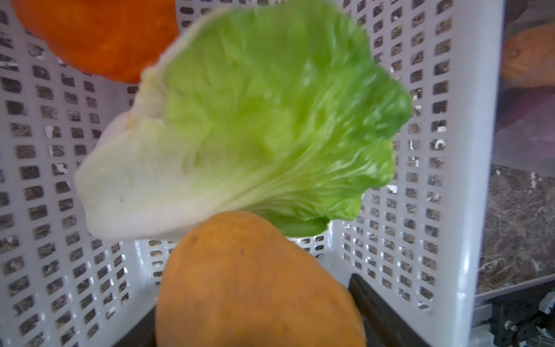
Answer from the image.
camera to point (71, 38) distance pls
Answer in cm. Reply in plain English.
The distance from the camera to point (71, 38) is 8.9 centimetres.
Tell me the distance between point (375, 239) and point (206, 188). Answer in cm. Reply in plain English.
The segment joining point (375, 239) and point (206, 188) has a length of 15.4 centimetres.
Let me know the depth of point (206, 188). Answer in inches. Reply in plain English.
Point (206, 188) appears at a camera distance of 3.3 inches.
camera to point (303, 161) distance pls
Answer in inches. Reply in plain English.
The depth of point (303, 161) is 3.1 inches.
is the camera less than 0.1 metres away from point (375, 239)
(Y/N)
N.
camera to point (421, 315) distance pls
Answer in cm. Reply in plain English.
Along the camera's viewing axis, point (421, 315) is 13.9 centimetres out.
